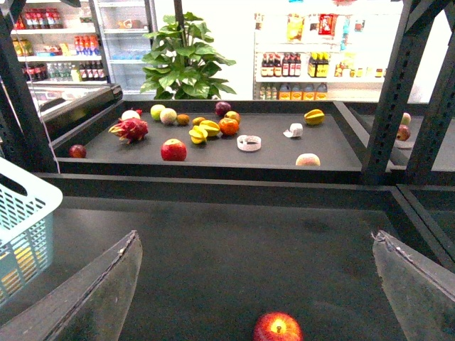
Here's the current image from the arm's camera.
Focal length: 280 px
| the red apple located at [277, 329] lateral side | right |
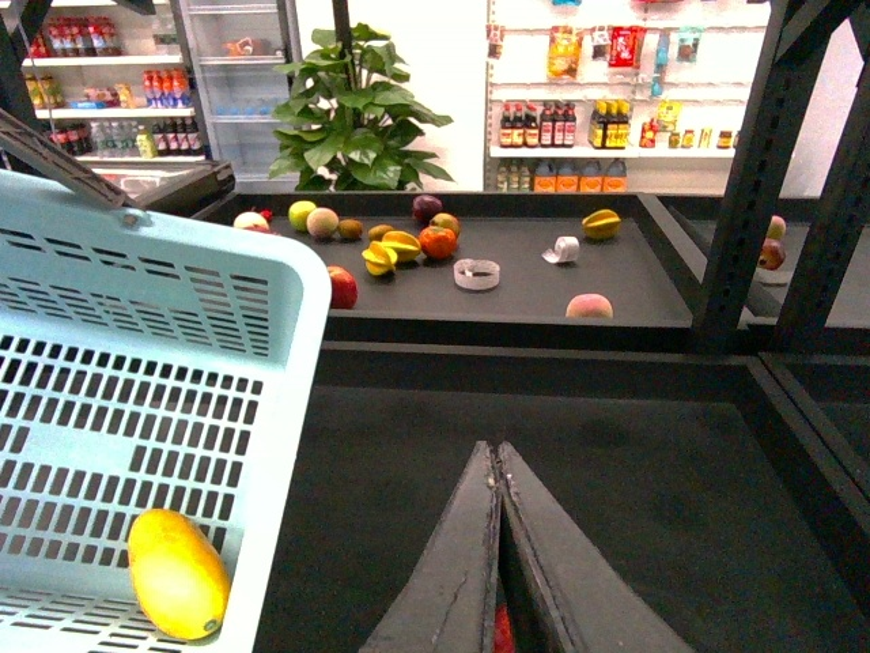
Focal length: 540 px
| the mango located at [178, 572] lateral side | left |
